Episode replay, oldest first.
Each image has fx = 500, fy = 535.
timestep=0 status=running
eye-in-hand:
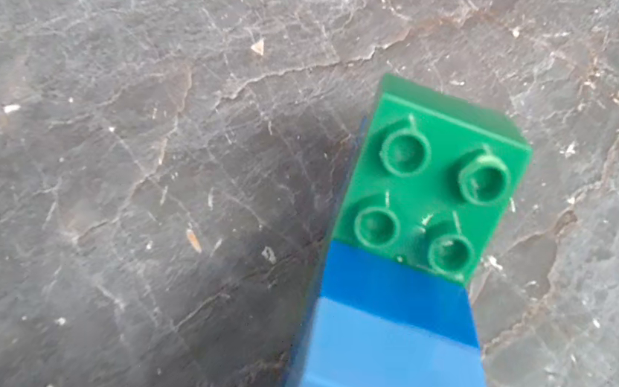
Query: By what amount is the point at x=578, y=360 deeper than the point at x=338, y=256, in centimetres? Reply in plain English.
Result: I'd say 4.2cm.
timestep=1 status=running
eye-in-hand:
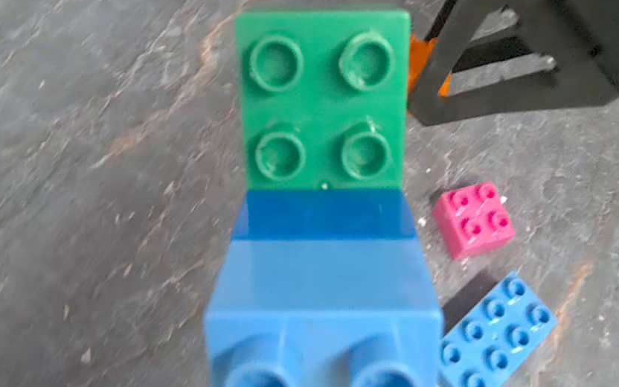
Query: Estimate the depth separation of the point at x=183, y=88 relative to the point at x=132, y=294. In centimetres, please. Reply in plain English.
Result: It's 5.5cm deeper.
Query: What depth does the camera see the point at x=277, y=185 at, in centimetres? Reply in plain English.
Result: About 9.0cm from the camera.
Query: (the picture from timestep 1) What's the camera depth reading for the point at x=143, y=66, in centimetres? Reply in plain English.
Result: About 31.7cm from the camera.
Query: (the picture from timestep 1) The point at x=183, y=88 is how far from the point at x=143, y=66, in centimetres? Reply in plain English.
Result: Looks like 3.0cm.
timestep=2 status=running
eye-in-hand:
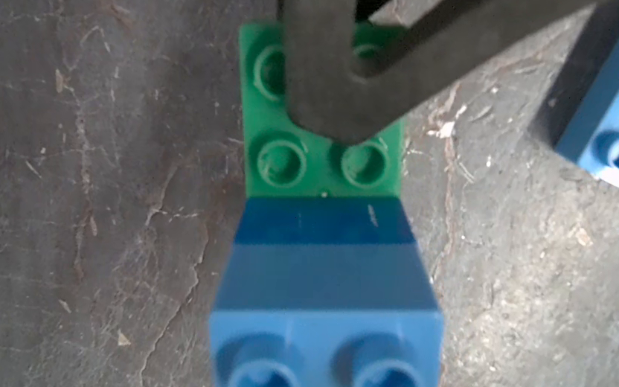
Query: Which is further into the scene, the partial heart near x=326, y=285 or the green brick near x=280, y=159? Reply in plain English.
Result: That's the green brick.
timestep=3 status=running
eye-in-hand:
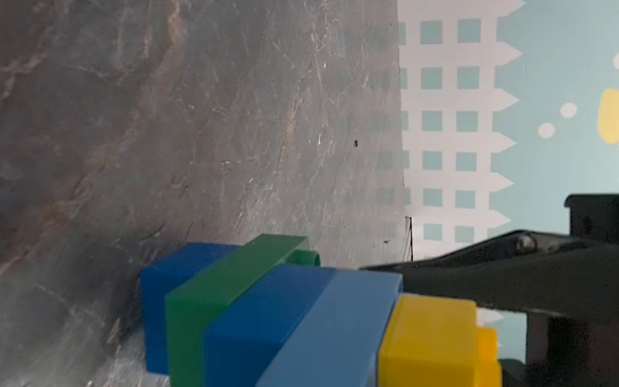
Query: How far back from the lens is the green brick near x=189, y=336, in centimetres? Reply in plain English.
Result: Estimated at 12.9cm.
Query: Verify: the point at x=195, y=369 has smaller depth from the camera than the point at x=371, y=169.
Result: yes
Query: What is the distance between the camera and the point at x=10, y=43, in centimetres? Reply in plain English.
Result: The camera is 10.7cm from the point at x=10, y=43.
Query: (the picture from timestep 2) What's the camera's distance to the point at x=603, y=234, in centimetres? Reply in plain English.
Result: 15.7cm from the camera.
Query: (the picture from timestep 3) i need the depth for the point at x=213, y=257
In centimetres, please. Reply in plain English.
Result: Depth: 16.1cm.
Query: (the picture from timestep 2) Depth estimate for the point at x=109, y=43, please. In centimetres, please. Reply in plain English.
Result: About 16.1cm.
